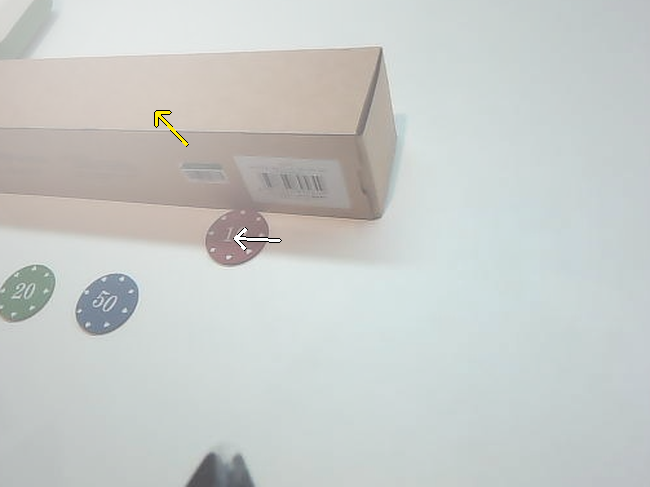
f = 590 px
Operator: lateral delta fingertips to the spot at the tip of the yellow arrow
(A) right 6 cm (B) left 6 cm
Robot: B
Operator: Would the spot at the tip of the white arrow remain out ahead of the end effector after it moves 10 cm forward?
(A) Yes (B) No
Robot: A
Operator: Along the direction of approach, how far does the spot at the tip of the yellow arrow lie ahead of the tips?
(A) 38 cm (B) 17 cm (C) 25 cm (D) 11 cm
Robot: C
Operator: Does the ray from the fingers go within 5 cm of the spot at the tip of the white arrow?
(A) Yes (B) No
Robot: B
